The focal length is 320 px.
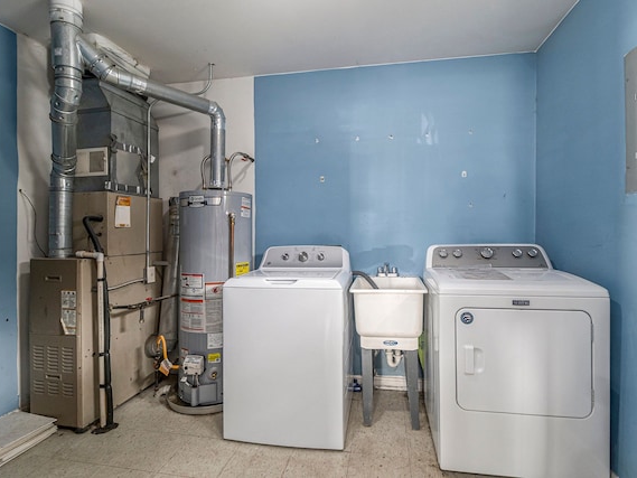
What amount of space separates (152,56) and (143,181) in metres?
0.90

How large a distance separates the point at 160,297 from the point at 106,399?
76 cm

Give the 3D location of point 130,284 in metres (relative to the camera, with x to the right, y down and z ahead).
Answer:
(-1.30, 0.32, 2.21)

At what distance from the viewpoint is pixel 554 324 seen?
1401mm

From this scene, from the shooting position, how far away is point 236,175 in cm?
261

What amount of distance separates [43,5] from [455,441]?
320 centimetres

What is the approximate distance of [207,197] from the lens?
6.77ft

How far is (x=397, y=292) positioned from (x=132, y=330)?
1860 mm

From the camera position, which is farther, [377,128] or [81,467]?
[377,128]

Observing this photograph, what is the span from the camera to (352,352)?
2319 millimetres

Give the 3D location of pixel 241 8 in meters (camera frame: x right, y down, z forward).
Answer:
(-0.44, -1.31, 1.80)

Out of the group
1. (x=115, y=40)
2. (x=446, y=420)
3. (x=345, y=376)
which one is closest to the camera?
(x=446, y=420)

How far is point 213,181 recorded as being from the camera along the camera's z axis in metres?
2.24

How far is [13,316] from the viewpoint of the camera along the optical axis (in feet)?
6.69

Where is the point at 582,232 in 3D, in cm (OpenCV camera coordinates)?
(140, -4, 165)

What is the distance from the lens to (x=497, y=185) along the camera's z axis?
2.24 meters

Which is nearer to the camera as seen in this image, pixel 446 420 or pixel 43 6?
pixel 446 420

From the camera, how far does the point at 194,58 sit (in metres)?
2.33

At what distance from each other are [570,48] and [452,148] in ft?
2.63

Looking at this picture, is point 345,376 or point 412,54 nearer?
point 345,376

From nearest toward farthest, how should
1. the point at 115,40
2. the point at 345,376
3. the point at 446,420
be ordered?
the point at 446,420
the point at 345,376
the point at 115,40

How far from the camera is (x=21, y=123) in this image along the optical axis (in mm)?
2105

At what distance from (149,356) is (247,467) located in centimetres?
123
